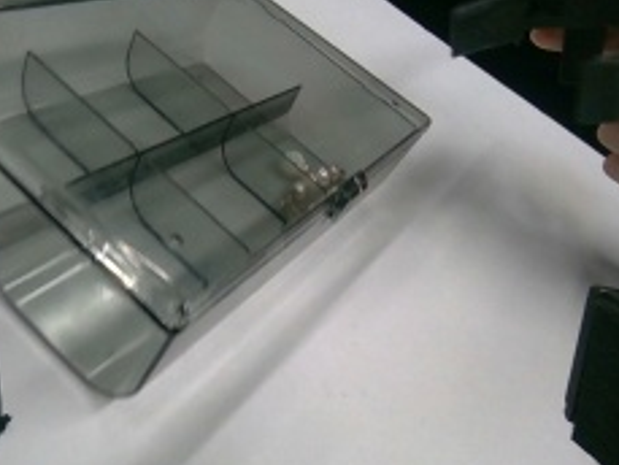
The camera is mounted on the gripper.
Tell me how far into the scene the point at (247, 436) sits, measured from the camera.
0.179 m
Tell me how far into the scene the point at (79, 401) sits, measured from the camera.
0.158 m
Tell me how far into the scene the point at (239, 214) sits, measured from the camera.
0.245 m
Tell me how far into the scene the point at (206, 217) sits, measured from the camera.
0.234 m
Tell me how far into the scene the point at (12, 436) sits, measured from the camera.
0.142 m
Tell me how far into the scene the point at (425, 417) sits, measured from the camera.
0.225 m
